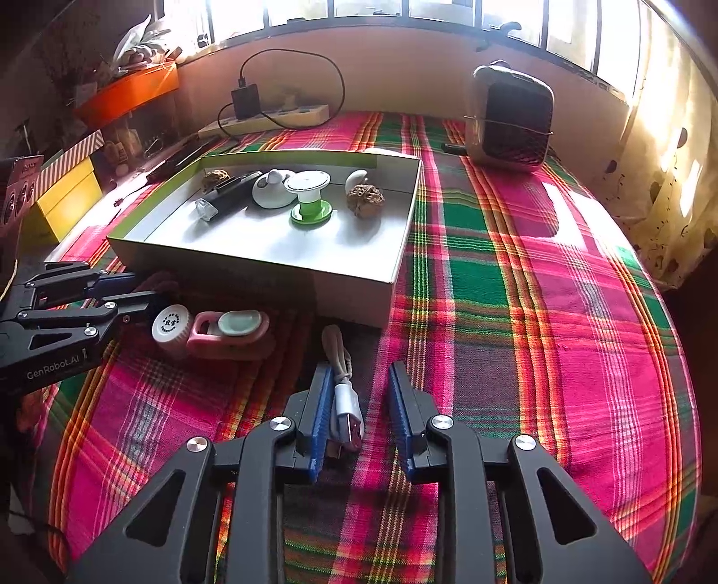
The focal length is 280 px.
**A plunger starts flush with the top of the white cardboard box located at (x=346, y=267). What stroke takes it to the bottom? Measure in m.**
0.035

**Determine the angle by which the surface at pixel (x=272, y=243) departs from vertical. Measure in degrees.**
89

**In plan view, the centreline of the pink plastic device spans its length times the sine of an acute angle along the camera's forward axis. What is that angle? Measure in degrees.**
2

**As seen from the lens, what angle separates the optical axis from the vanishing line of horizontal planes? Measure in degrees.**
49

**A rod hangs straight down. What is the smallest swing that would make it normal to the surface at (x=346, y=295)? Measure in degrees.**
88

